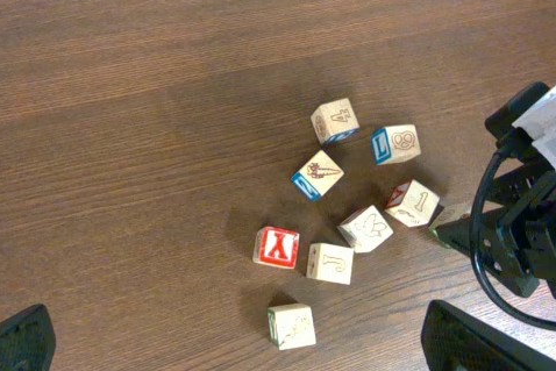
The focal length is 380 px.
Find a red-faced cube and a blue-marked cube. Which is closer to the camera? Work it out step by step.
Red-faced cube: pixel (277, 241), depth ~ 31.5 cm
Blue-marked cube: pixel (396, 144), depth ~ 34.8 cm
Compare the depths: 31.5 < 34.8
Answer: red-faced cube
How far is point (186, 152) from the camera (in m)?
0.352
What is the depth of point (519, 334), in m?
0.361
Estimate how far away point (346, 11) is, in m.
0.410
